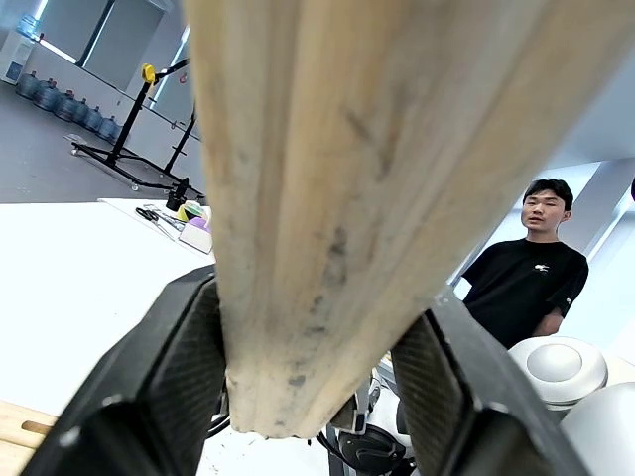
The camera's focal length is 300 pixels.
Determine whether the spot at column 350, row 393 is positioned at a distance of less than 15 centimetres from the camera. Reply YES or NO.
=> YES.
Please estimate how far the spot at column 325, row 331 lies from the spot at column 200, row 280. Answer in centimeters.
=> Approximately 3.3 centimetres.
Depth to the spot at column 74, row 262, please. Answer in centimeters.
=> Approximately 51.4 centimetres.
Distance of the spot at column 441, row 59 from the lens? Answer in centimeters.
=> Approximately 3.1 centimetres.
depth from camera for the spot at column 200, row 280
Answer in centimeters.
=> Approximately 7.3 centimetres.
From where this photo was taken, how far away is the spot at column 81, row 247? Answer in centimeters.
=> Approximately 56.5 centimetres.
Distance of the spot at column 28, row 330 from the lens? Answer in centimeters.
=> Approximately 35.0 centimetres.
